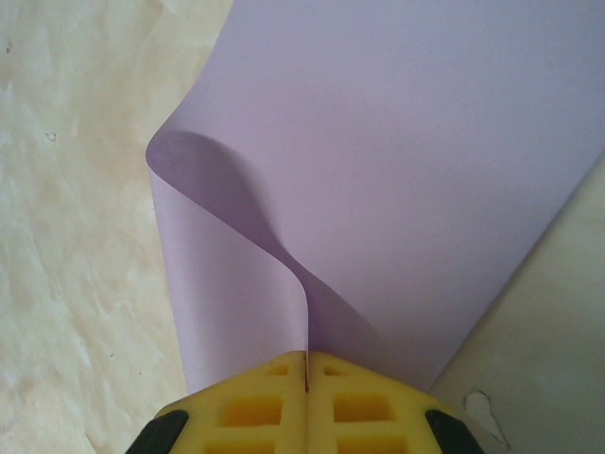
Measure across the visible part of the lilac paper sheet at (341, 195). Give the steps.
Real span ~ 10.7 cm
Edge pixels: (153, 195), (568, 195)
Span in the image = 568 - 153 = 415 px
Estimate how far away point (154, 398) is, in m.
0.125
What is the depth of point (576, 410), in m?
0.068
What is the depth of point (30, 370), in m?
0.167
